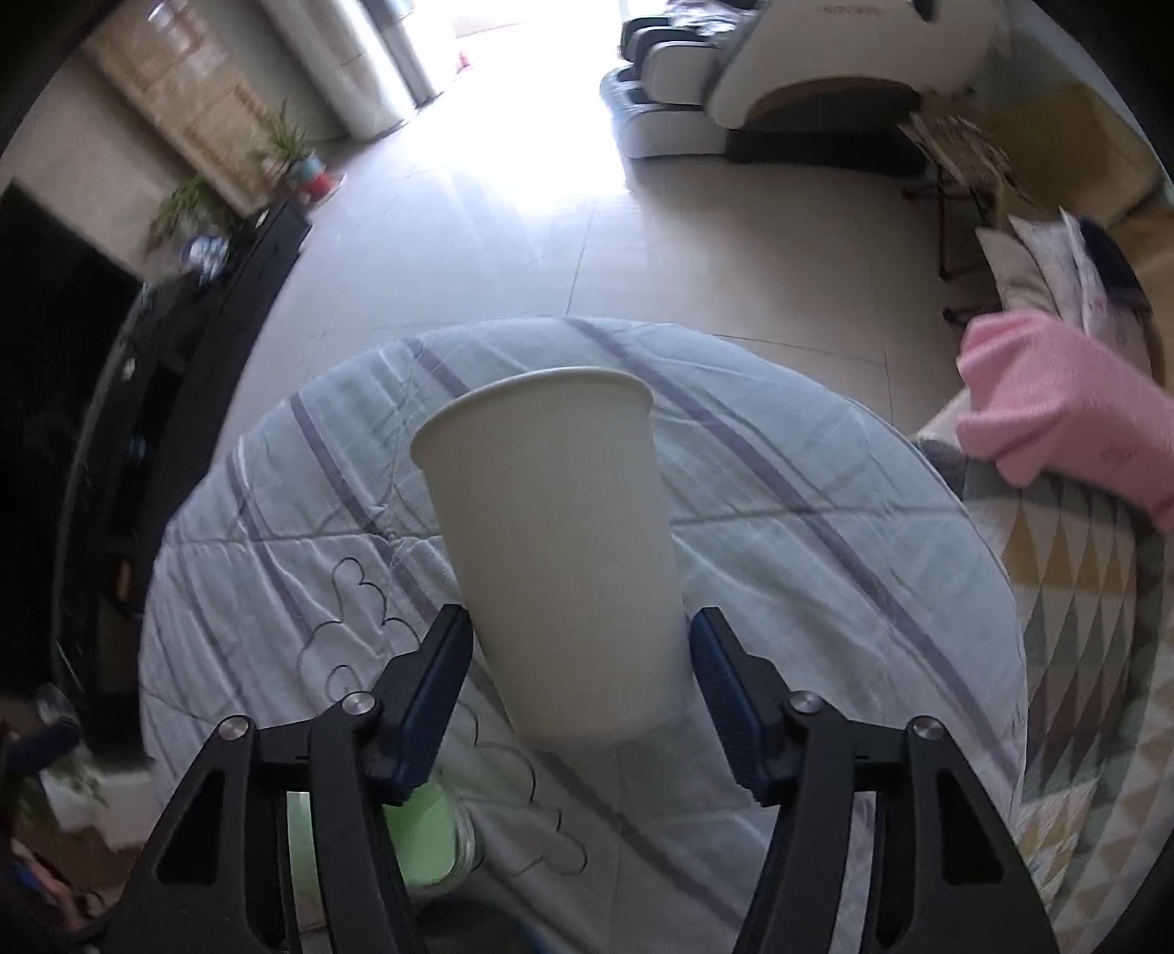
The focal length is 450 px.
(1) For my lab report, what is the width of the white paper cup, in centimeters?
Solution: About 5.6cm
